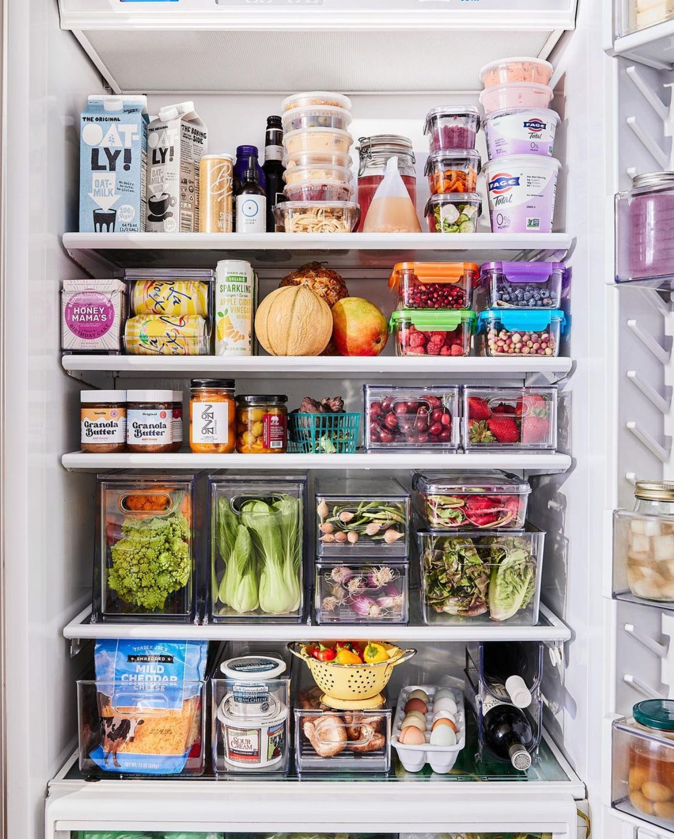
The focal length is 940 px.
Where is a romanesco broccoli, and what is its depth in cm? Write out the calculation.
Pixel: (150, 559)
Edges: (129, 602), (174, 512)
Apparent span = √((174 - 129)² + (602 - 512)²) = 101 px
Physical span ≈ 17.2 cm
Depth = focal length × physical span / apparent span = 940 × 17.2 / 101 = 160.1 cm
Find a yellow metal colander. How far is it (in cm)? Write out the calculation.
Pixel: (353, 673)
Edges: (311, 673), (413, 654)
Apparent span = √((413 - 311)² + (673 - 654)²) = 104 px
Physical span ≈ 17.6 cm
Depth = focal length × physical span / apparent span = 940 × 17.6 / 104 = 159.1 cm
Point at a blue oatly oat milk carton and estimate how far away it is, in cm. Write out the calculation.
Pixel: (113, 164)
Edges: (110, 231), (117, 96)
Apparent span = √((117 - 110)² + (231 - 96)²) = 135 px
Physical span ≈ 23.3 cm
Depth = focal length × physical span / apparent span = 940 × 23.3 / 135 = 162.2 cm
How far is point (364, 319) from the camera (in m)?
1.653
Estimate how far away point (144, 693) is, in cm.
160.5
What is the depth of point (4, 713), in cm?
150.2
